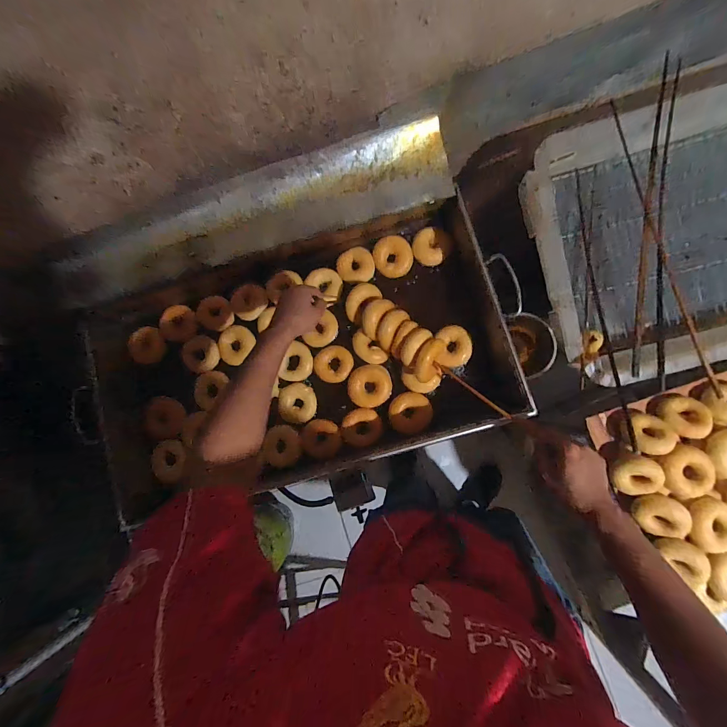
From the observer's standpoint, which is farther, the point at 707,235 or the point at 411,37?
the point at 707,235

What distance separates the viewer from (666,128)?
2.014 ft

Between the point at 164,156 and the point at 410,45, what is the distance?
0.416m

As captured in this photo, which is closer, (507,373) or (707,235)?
(507,373)

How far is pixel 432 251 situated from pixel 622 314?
418mm

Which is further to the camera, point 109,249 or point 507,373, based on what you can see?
point 109,249

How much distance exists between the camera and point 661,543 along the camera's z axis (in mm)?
660

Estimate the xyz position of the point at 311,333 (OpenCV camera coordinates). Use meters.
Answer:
(-0.117, -0.068, 0.769)

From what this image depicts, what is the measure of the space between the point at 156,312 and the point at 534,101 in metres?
0.950

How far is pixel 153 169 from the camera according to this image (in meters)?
0.566

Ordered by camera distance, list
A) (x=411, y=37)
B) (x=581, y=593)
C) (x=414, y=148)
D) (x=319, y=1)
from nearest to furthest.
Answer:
(x=319, y=1)
(x=411, y=37)
(x=414, y=148)
(x=581, y=593)

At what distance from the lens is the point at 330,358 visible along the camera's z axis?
0.773 metres

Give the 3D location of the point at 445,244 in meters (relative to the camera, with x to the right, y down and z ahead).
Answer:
(0.178, -0.258, 0.743)

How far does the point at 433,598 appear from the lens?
33.1cm

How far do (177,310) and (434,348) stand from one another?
0.589 meters

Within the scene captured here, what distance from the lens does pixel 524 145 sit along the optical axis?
33.62 inches

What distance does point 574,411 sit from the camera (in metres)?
1.178

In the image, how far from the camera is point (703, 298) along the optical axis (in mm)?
716

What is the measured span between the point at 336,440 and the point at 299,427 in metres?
0.102

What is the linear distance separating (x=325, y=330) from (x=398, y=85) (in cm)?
46.1

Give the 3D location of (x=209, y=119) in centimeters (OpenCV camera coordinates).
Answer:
(-23.3, -37.1, 51.8)

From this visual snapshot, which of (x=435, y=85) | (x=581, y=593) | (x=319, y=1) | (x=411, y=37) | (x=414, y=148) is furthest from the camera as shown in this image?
(x=581, y=593)

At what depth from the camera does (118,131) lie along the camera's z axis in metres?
0.488
